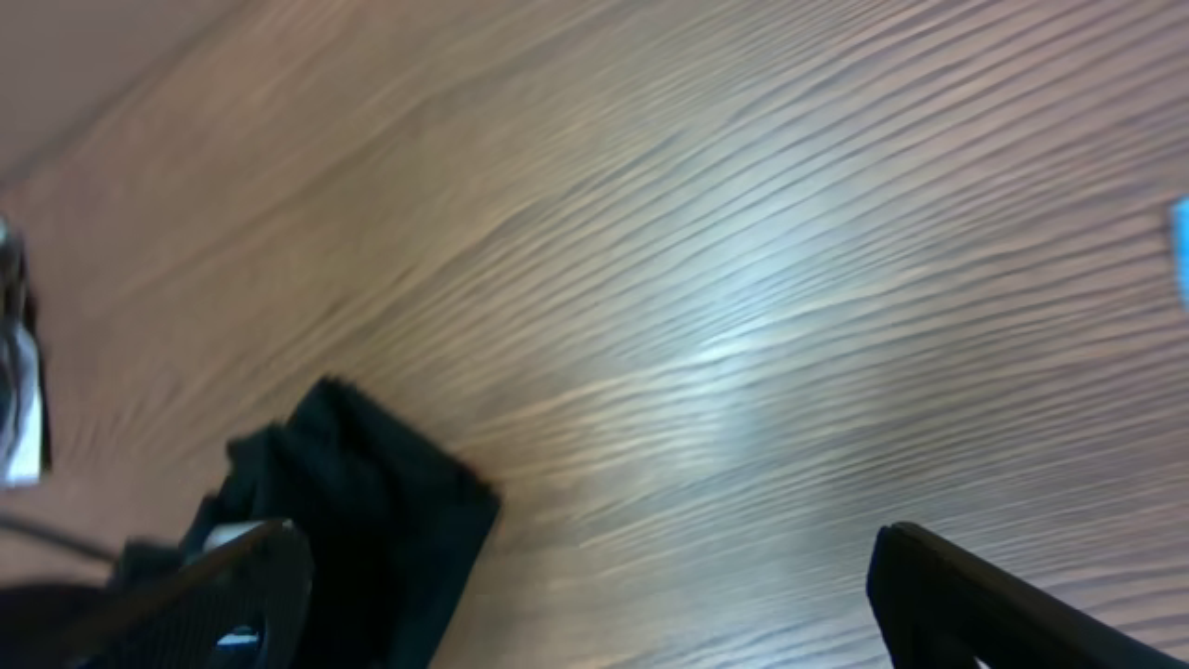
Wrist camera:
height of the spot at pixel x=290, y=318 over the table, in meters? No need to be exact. Roughly 0.00 metres.
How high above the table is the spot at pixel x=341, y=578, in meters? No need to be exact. Roughly 0.04 metres.
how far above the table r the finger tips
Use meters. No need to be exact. Roughly 0.26 metres.
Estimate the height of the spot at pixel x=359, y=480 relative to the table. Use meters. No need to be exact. Roughly 0.03 metres.
